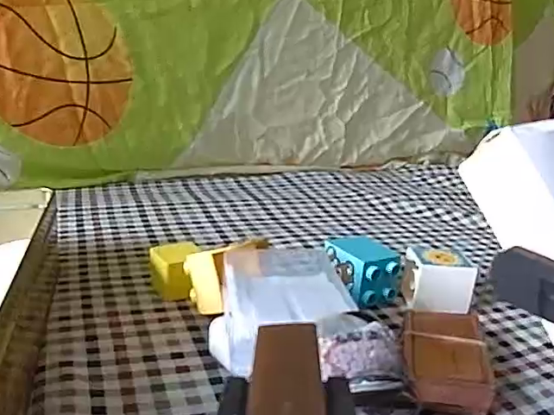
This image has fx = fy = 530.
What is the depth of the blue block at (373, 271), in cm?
33.2
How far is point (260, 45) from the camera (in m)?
0.52
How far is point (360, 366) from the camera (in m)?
0.17
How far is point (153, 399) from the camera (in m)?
0.22
